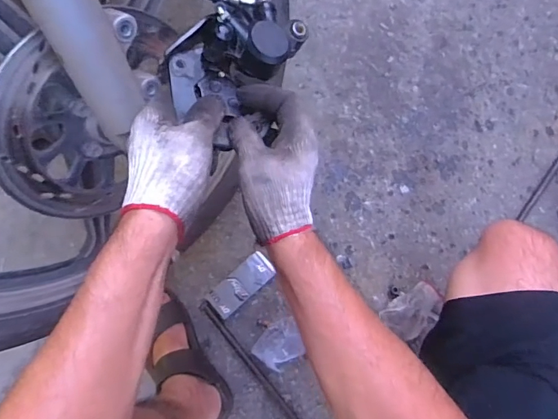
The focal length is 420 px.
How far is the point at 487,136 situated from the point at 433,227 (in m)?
0.214

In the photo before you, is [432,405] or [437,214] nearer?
[432,405]

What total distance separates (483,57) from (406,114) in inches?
7.85

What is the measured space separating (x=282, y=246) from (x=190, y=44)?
0.207 meters

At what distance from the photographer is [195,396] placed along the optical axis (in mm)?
677

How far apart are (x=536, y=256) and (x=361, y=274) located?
33.2 centimetres

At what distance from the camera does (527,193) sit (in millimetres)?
783

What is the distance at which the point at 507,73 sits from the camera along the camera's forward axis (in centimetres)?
80.0

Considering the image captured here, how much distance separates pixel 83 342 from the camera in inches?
11.30

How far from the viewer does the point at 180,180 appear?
0.335 meters

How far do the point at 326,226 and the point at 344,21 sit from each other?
41.1 centimetres

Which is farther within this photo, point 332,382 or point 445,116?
point 445,116

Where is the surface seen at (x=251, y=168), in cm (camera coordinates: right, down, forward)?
(-2.1, -3.4, 34.8)

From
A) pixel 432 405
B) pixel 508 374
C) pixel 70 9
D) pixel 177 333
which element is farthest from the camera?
pixel 177 333

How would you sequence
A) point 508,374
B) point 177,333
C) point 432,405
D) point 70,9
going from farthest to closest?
point 177,333 → point 508,374 → point 432,405 → point 70,9

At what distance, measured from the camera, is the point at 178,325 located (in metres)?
0.765

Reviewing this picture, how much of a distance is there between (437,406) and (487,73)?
0.702 m

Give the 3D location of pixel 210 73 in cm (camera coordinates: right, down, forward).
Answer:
(-6.3, -12.8, 39.9)

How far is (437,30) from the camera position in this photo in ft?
2.644

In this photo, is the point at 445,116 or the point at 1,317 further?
the point at 445,116

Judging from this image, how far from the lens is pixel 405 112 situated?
0.797 metres

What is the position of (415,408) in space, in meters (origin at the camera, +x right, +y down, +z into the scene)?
(0.110, 0.159, 0.328)

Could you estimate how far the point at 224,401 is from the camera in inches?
31.13
